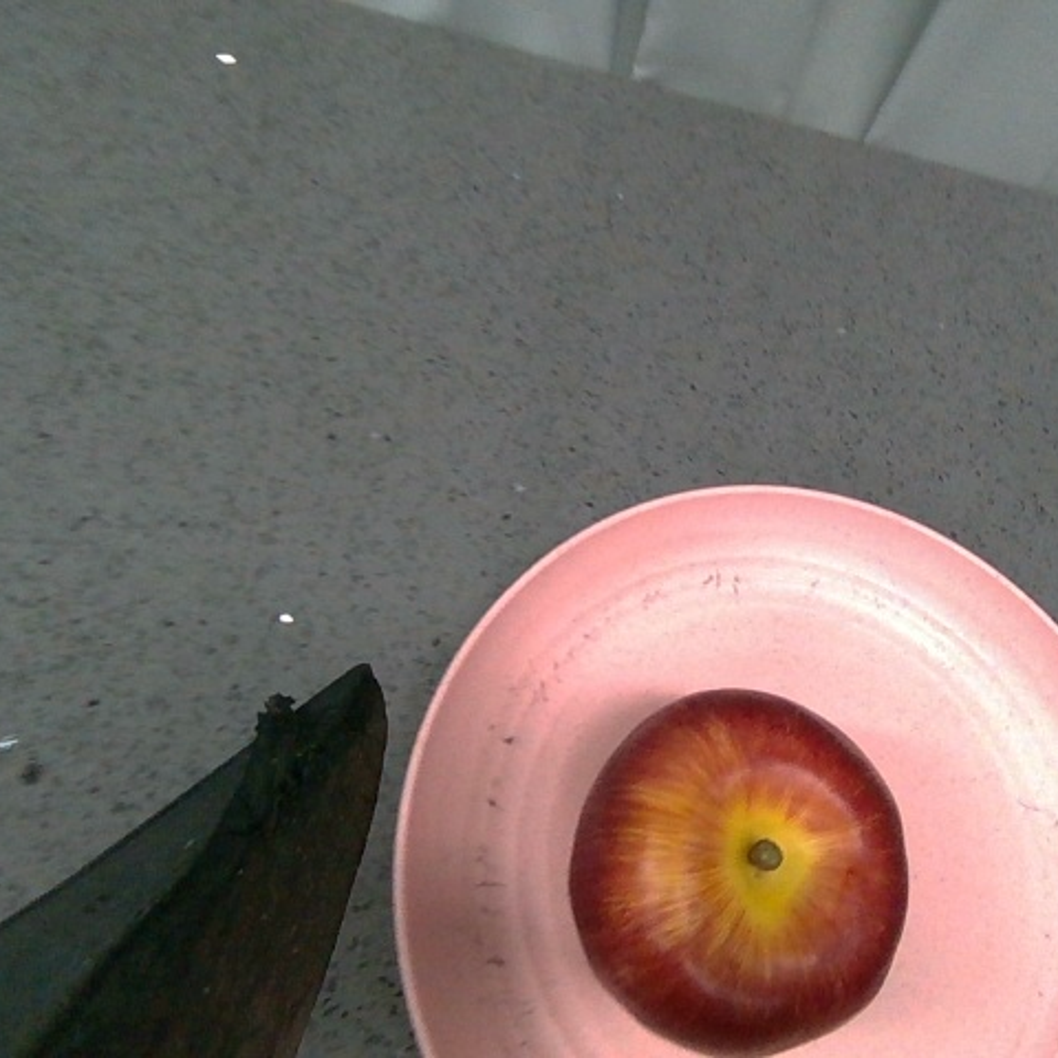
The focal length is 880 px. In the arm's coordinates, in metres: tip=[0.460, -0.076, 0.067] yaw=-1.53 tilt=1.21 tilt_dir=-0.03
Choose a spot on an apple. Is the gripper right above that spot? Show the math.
Apple: at (739, 865)
Spot straight below the gripper: (609, 949)
Error right in the picture: about 0.025 m
Error up in the picture: about 0.014 m
Picture right, in the arm's axes = (cos(yaw), sin(yaw)) = (cos(-1.53), sin(-1.53)) = (0.041, -0.999)
Picture up, in the arm's axes = (-sin(yaw), cos(yaw)) = (0.999, 0.041)
Move = error right * picture right + error up * picture up = 0.025 * (0.041, -0.999) + 0.014 * (0.999, 0.041) = (0.015, -0.024) m
Target = tip + move = (0.460, -0.076) + (0.015, -0.024) = (0.475, -0.100) m
Distance to move = sqrt(0.015^2 + (-0.024)^2) = 0.028 m
Lined up (within 0.02 m)? 0.028 >= 0.02, so no
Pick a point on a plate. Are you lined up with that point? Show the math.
Plate: at (823, 600)
Spot straight below the gripper: (609, 949)
Error right in the picture: about 0.072 m
Error up in the picture: about 0.121 m
Picture right, in the arm's axes = (cos(yaw), sin(yaw)) = (cos(-1.53), sin(-1.53)) = (0.041, -0.999)
Picture up, in the arm's axes = (-sin(yaw), cos(yaw)) = (0.999, 0.041)
Move = error right * picture right + error up * picture up = 0.072 * (0.041, -0.999) + 0.121 * (0.999, 0.041) = (0.124, -0.067) m
Target = tip + move = (0.460, -0.076) + (0.124, -0.067) = (0.584, -0.143) m
Distance to move = sqrt(0.124^2 + (-0.067)^2) = 0.141 m
Lined up (within 0.02 m)? 0.141 >= 0.02, so no
